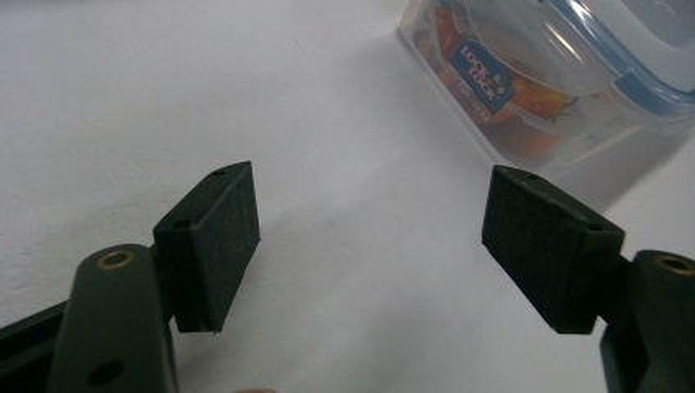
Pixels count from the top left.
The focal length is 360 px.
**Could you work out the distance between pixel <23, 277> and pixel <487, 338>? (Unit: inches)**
5.7

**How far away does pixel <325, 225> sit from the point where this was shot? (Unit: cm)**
12.9

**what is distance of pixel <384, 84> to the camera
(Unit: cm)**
17.2

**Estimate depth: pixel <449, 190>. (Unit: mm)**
154

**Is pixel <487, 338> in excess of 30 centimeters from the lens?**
nope

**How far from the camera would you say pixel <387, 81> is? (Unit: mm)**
174

